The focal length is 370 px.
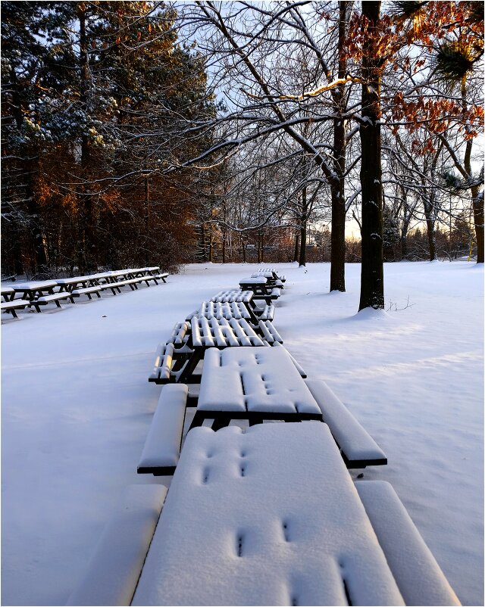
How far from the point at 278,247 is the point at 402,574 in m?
41.1

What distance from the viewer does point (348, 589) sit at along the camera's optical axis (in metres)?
1.04

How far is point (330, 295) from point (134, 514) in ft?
31.8

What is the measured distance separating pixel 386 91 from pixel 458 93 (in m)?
1.74

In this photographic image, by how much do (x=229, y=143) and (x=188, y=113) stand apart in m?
3.03

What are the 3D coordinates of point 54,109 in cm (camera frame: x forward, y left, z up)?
(1489, 763, 788)

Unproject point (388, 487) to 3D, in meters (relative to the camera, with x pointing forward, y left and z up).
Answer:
(1.62, -0.65, -0.82)

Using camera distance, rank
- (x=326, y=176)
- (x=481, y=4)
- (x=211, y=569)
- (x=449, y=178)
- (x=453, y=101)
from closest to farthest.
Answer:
1. (x=211, y=569)
2. (x=481, y=4)
3. (x=453, y=101)
4. (x=449, y=178)
5. (x=326, y=176)

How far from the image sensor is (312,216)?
20672mm

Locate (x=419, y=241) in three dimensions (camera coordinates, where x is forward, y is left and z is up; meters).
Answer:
(33.38, -16.07, 5.61)

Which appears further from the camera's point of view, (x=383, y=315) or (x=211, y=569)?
(x=383, y=315)

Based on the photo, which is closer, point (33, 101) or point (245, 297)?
point (245, 297)

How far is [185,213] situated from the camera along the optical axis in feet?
75.1

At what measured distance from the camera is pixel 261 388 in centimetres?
244

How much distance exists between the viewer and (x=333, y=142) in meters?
11.6

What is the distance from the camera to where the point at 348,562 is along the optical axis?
111 centimetres

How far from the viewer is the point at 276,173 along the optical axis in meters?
11.4

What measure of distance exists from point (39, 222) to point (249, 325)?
16300 millimetres

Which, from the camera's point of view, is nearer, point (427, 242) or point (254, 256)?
point (427, 242)

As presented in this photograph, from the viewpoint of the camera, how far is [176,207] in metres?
22.4

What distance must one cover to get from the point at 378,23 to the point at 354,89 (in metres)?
4.29

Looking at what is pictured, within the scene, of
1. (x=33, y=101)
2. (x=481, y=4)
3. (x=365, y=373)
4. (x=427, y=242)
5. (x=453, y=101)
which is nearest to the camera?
(x=481, y=4)

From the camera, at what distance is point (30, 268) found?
22312 mm
